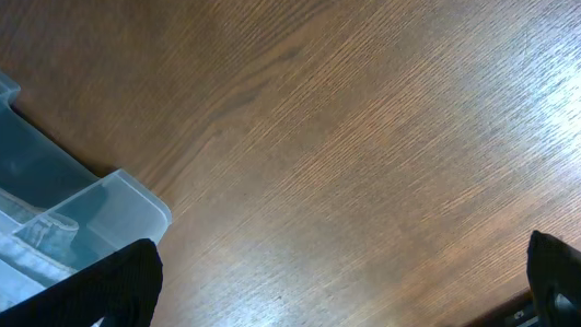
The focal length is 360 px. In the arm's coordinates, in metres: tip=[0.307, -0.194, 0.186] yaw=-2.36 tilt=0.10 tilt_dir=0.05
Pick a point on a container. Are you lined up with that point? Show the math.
Container: pixel (62, 215)
Where the gripper would land: (348, 85)
Gap right in the image ~ -0.217 m
Gap up in the image ~ -0.093 m
Image right, in the arm's axes = (cos(yaw), sin(yaw)) = (cos(-2.36), sin(-2.36)) = (-0.710, -0.704)
Image up, in the arm's axes = (-sin(yaw), cos(yaw)) = (0.704, -0.710)
Move = gap right * image right + gap up * image up = -0.217 * (-0.710, -0.704) + (-0.093) * (0.704, -0.710) = (0.089, 0.219) m
New position = tip + move = (0.307, -0.194) + (0.089, 0.219) = (0.396, 0.025) m
Distance to move = sqrt(0.089**2 + 0.219**2) = 0.236 m
Lined up (within 0.02 m)? 0.236 >= 0.02, so no
